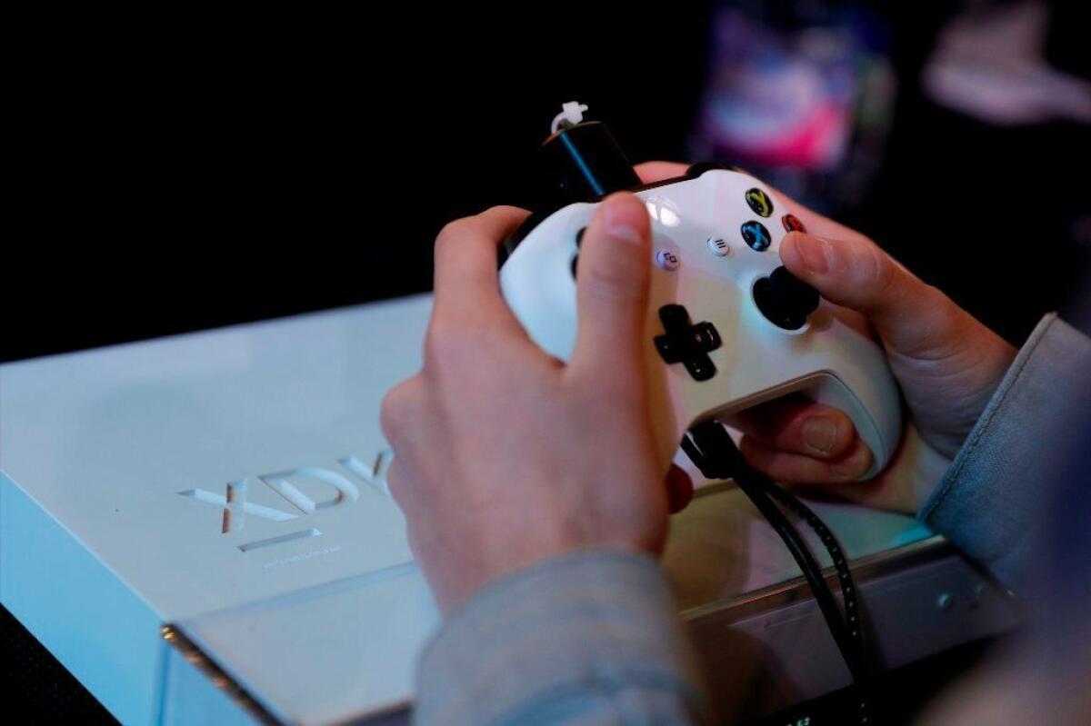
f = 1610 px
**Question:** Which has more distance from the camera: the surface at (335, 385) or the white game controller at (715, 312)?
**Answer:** the surface at (335, 385)

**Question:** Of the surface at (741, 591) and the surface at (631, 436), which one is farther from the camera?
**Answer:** the surface at (741, 591)

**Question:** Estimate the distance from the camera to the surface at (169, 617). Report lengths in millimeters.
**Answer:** roughly 486 mm

